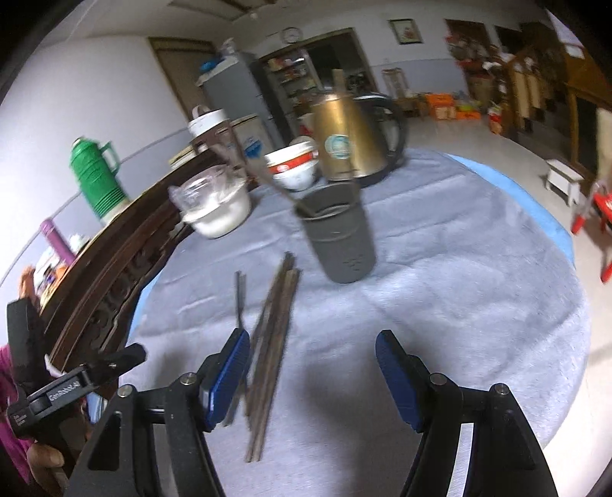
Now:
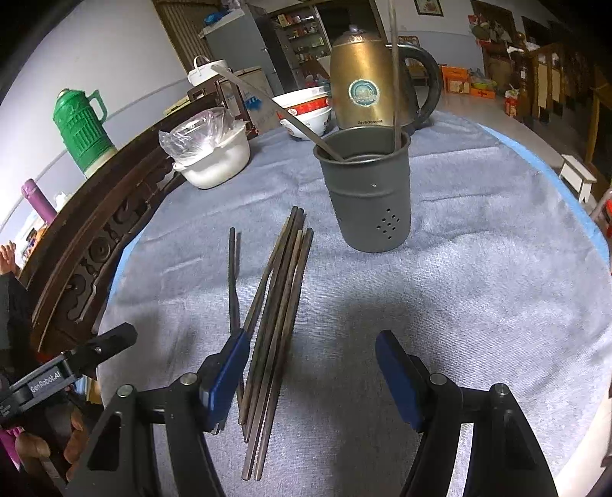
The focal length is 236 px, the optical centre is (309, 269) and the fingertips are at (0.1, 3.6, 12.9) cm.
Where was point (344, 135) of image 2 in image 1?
[314, 194]
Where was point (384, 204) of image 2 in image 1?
[349, 245]
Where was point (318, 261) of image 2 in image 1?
[303, 293]
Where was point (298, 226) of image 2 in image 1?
[288, 267]
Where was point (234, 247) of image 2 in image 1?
[239, 287]
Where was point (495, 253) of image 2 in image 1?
[448, 270]
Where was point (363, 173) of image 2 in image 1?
[330, 223]
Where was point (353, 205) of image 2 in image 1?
[326, 248]
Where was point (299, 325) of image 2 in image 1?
[290, 342]
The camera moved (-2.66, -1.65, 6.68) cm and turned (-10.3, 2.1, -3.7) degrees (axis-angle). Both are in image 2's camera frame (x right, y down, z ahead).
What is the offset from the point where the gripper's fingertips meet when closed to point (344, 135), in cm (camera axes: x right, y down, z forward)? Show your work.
In image 1: (314, 194)
Lens distortion: too large to triangulate
Depth by eye ≈ 19.3 cm
Right of the camera ≈ 3.2 cm
Down from the camera ≈ -12.6 cm
Offset = (right, down, depth) - fingertips = (3.2, -12.6, 19.3) - (0.1, 3.6, 12.9) = (3.1, -16.2, 6.4) cm
Would closing now pinch that exact spot? no
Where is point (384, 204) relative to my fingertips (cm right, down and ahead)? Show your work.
In image 1: (349, 245)
Lens distortion: too large to triangulate
Depth by eye ≈ 17.8 cm
Right of the camera ≈ 6.0 cm
Down from the camera ≈ -5.2 cm
Offset = (right, down, depth) - fingertips = (6.0, -5.2, 17.8) - (0.1, 3.6, 12.9) = (5.9, -8.8, 4.9) cm
Would closing now pinch that exact spot? no
